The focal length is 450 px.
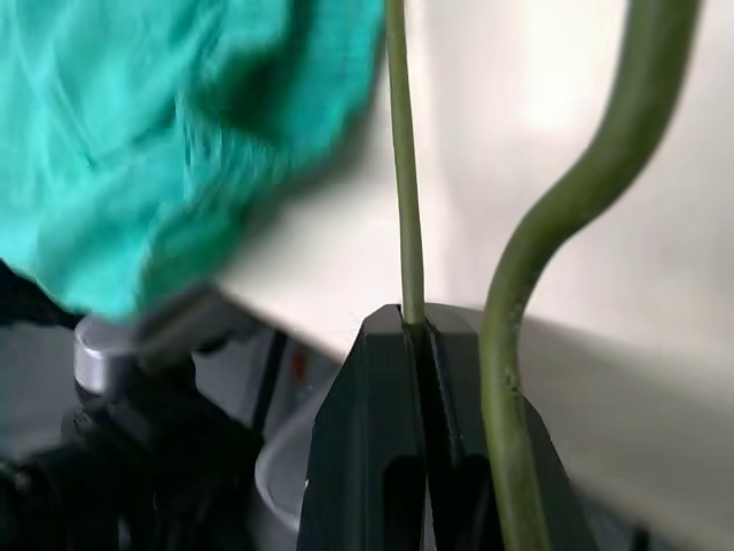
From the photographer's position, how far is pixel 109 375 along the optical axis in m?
0.348

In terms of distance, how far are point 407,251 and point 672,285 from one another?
4.9cm

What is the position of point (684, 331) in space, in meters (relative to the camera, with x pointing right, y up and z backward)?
(0.060, -0.010, -0.083)

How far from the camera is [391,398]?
64 millimetres

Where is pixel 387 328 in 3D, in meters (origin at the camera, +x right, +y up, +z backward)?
(0.004, -0.009, -0.077)

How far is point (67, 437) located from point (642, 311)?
12.77 inches

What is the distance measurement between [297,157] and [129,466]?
249 mm

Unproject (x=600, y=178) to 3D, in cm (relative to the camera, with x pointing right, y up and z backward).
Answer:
(2.5, 1.0, -4.7)

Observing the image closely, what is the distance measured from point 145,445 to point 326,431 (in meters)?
0.279

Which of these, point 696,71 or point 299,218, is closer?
point 696,71

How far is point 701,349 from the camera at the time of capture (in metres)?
0.082

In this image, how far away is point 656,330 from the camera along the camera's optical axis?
3.34 inches

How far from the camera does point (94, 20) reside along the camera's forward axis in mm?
141

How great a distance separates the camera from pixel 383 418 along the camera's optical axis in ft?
0.200

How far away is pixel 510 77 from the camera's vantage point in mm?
96

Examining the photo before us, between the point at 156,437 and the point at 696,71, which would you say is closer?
the point at 696,71

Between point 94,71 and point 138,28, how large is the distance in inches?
0.93

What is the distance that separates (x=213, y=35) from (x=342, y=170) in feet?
0.160

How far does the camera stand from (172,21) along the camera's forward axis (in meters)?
0.127

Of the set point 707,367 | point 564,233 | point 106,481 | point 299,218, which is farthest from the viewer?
point 106,481

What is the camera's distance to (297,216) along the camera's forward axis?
0.447 ft

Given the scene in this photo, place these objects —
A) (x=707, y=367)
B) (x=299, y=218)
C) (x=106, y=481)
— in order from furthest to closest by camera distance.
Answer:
(x=106, y=481) > (x=299, y=218) > (x=707, y=367)

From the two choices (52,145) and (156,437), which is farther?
(156,437)
